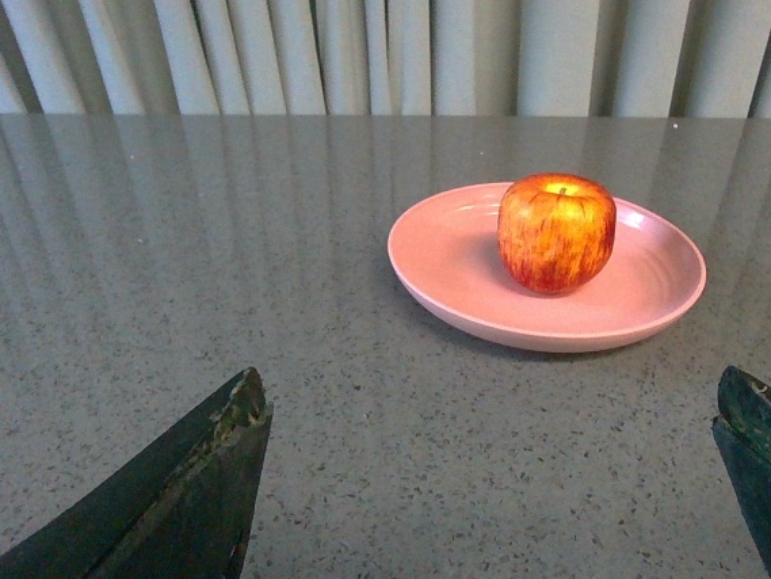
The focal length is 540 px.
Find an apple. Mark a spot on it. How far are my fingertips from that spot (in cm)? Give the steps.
Where the fingertips would meet: pixel (480, 375), depth: about 10.2 cm
Apple: pixel (554, 232), depth: about 29.2 cm
Forward = object depth - fingertip depth = 29.2 - 10.2 = 19.0 cm
Right of the fingertips: about 5.7 cm
Down from the fingertips: about -3.7 cm
Distance = sqrt(forward^2 + right^2 + down^2) = sqrt(19.0^2 + 5.7^2 + (-3.7)^2) = 20.2 cm
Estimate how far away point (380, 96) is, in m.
0.697
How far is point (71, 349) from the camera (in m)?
0.292
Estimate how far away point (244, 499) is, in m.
0.089
